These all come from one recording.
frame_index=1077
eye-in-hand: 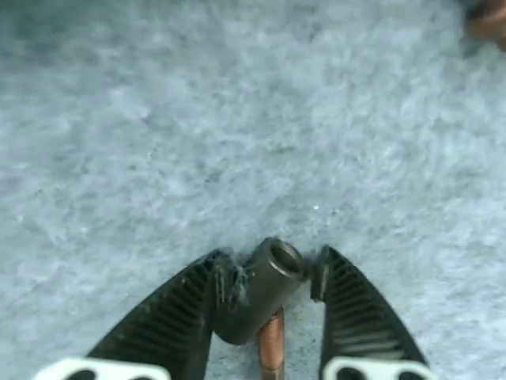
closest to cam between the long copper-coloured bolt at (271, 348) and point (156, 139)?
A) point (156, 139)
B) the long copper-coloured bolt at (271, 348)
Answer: A
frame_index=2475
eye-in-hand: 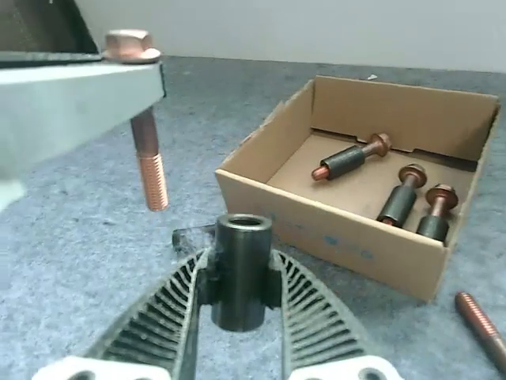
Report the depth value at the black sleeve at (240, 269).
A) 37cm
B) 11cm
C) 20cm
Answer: B
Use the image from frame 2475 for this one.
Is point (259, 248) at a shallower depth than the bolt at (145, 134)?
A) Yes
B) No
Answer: A
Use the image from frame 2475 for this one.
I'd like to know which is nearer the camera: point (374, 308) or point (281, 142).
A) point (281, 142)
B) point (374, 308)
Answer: B
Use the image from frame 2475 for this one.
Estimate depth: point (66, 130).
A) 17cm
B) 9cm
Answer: B
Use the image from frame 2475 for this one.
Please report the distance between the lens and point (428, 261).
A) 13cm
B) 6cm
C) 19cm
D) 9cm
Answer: C
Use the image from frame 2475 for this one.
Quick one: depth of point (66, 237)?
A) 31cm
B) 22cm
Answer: A
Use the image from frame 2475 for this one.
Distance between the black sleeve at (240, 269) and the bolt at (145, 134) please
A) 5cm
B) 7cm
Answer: B
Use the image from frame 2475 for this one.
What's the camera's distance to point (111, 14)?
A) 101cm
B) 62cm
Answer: B
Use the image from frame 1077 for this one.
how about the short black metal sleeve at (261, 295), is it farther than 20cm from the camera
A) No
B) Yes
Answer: A
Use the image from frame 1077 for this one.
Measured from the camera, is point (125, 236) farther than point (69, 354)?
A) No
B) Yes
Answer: A
